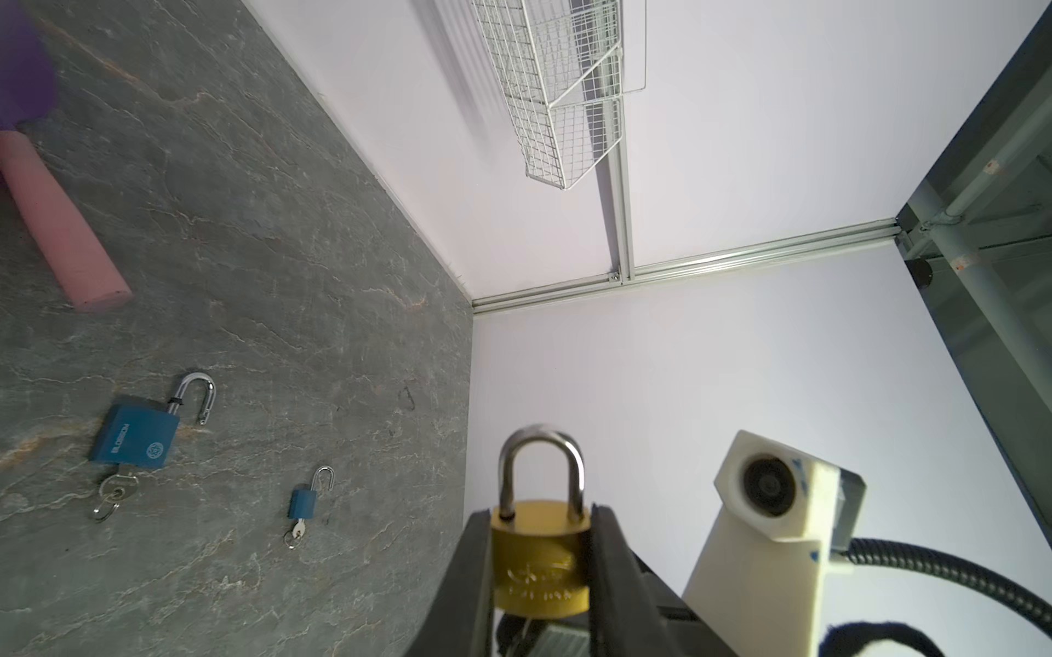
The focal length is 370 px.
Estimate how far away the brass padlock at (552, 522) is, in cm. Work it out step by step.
True size ≈ 2.3 cm
Edges: (491, 522), (590, 522)
Size in the image = 590 - 491 = 99 px
Depth = focal length * true size / size in the image = 370 * 2.3 / 99 = 8.6 cm
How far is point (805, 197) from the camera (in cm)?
70.7
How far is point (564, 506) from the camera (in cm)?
9.3
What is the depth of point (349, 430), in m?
0.458
